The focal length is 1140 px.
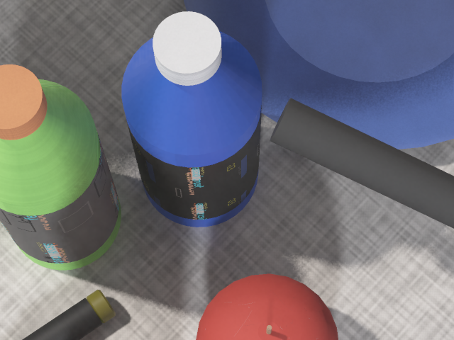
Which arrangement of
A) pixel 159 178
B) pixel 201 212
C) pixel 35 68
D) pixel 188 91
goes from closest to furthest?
pixel 188 91 < pixel 159 178 < pixel 201 212 < pixel 35 68

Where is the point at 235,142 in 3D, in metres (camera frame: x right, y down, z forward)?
(0.004, -0.013, 0.539)

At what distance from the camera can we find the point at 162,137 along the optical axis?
530 mm

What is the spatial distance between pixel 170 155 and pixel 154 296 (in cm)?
12.2

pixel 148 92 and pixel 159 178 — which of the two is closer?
pixel 148 92

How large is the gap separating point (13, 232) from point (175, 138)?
0.114 meters

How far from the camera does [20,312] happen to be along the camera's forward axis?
0.629 metres

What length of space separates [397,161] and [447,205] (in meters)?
0.030

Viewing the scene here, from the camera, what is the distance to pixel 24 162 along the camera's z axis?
506 mm

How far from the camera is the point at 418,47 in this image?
676mm

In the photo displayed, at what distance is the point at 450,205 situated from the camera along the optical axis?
51.3cm

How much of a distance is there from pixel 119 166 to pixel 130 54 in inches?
2.81

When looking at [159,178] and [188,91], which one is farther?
[159,178]

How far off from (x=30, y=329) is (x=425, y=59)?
0.277 m

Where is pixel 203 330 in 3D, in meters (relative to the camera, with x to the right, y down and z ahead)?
(-0.012, 0.081, 0.574)

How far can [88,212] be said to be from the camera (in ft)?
1.863

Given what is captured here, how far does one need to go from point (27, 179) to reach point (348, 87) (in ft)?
0.748

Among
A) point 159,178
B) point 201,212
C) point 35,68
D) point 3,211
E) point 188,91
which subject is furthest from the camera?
point 35,68

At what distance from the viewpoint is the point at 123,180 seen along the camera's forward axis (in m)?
0.654

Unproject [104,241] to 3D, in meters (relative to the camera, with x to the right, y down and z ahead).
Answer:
(-0.067, 0.039, 0.624)

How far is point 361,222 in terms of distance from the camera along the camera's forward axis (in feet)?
2.114

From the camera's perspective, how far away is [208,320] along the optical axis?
1.877ft
